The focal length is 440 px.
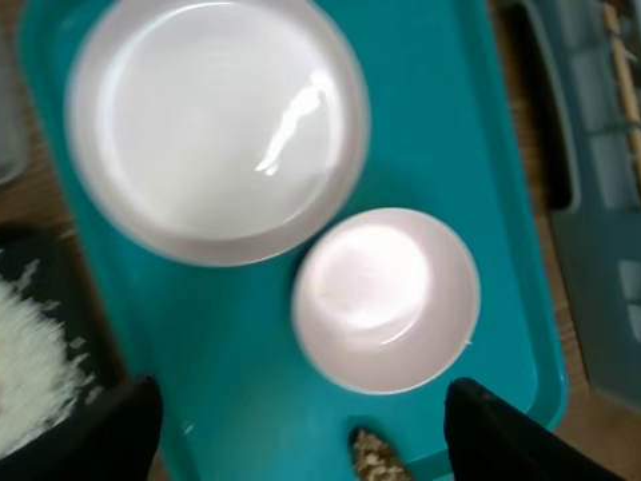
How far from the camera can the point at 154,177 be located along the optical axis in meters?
0.285

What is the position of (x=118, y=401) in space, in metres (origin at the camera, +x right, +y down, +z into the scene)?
(-0.036, 0.029, 0.075)

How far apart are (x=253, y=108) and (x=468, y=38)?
0.532 ft

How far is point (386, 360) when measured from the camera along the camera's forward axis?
0.313 m

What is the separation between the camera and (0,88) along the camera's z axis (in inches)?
10.59

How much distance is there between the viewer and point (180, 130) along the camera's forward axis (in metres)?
0.286

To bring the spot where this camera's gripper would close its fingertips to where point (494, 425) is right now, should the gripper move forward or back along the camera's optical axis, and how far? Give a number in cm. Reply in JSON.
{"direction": "back", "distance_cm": 2.2}

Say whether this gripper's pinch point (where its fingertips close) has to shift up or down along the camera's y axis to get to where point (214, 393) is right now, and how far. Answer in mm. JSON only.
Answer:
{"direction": "down", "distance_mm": 77}

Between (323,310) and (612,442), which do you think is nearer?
(323,310)

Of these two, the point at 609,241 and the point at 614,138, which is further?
the point at 609,241

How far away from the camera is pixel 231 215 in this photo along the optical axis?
0.296 m

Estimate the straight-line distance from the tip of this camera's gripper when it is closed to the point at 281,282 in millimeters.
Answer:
217

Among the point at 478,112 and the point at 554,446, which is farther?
the point at 478,112

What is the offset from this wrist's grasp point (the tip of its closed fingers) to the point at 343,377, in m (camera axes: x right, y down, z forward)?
(0.019, 0.055, 0.189)

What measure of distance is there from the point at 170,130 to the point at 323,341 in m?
0.176

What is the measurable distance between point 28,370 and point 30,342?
0.065 feet

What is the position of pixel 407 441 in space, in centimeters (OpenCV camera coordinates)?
(6.8, 15.7, 34.0)

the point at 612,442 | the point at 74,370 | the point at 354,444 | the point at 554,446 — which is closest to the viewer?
the point at 554,446

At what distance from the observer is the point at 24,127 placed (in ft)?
0.895

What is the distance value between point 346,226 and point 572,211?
16.5cm

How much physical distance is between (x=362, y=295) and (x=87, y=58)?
0.238 metres

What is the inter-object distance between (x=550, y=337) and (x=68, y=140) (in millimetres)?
371

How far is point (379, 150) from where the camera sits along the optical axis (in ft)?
1.022

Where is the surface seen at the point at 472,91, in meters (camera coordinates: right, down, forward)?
(0.110, -0.109, 0.320)

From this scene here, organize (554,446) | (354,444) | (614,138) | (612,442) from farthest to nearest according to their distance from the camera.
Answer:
(612,442) → (354,444) → (614,138) → (554,446)

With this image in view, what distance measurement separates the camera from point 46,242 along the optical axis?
0.928 ft

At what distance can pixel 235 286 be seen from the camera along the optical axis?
30.6cm
